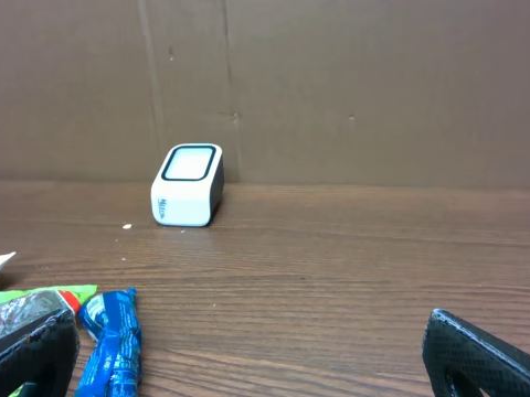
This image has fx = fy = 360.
Pulling the blue foil packet at [110, 378] to centre it in the picture: is the trailing edge its left or right side?
Left.
If the next step is grabbing the white rounded-square plastic scanner at [187, 188], which way, right or left in the camera image, should the gripper head?
Left.
Switching sharp focus from the white rounded-square plastic scanner at [187, 188] to the blue foil packet at [110, 378], should the focus distance move farther or nearer?
Nearer.
Which of the blue foil packet at [110, 378] or the white rounded-square plastic scanner at [187, 188] sits with a smaller gap to the image's upper border?
The white rounded-square plastic scanner.
